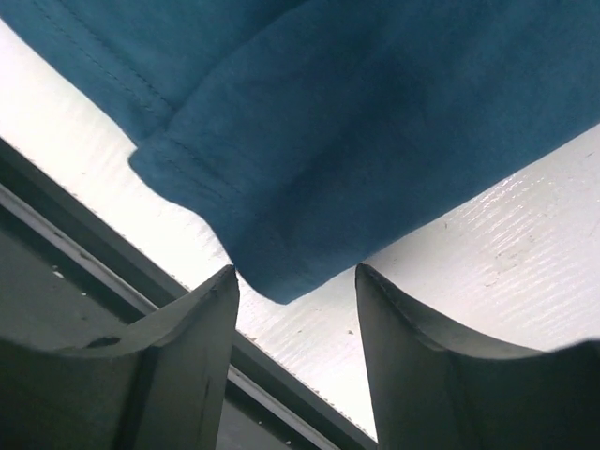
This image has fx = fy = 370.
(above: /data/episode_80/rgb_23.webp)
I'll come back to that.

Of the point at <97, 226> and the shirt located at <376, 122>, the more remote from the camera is the point at <97, 226>.
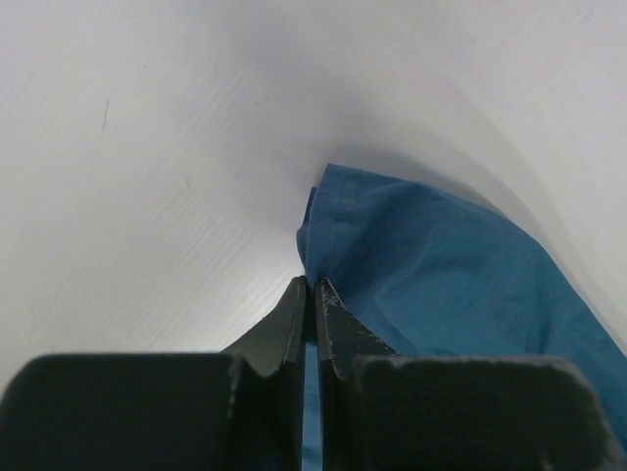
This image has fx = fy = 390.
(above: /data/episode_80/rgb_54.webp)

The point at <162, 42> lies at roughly twenty centimetres from the camera.
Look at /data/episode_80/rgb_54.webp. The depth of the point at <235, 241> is twenty-three centimetres.
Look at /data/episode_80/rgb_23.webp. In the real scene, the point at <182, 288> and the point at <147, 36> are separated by ten centimetres, point to point.
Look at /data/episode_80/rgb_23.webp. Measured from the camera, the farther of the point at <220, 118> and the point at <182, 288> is the point at <182, 288>.
